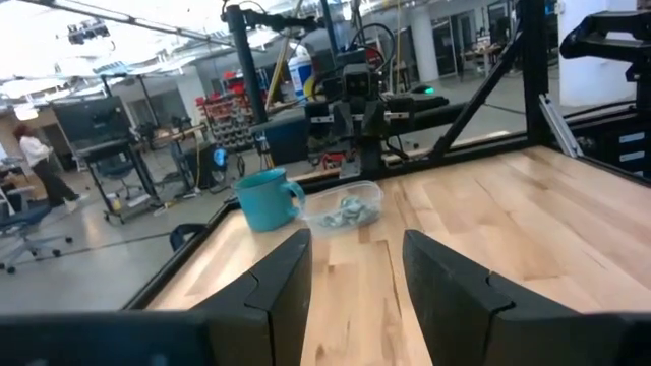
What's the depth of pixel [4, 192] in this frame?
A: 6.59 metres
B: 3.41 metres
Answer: B
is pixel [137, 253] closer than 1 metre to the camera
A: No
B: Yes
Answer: A
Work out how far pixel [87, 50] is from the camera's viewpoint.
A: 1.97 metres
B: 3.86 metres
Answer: B
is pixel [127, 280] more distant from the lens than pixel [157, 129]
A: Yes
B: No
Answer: B
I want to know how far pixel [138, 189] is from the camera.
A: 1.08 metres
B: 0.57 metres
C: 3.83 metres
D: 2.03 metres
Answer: C
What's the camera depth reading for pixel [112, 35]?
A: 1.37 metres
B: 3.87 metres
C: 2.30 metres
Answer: B
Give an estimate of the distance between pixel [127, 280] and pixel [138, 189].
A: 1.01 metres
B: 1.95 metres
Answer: B
